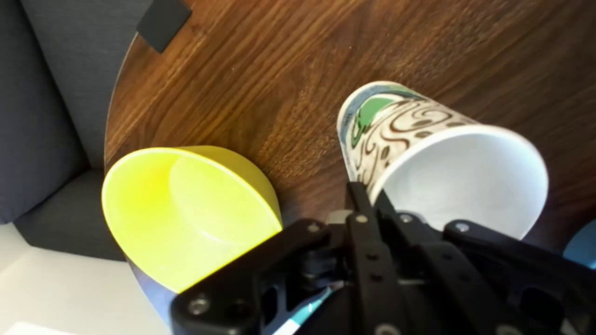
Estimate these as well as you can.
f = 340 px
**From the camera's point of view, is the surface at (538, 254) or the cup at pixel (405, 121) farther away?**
the cup at pixel (405, 121)

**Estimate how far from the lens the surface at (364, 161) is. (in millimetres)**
174 millimetres

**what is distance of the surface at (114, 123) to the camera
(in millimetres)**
349 millimetres

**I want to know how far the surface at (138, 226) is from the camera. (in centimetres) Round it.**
34 centimetres

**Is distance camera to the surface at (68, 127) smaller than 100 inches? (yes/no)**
yes

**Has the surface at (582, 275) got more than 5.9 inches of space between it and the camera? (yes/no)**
no

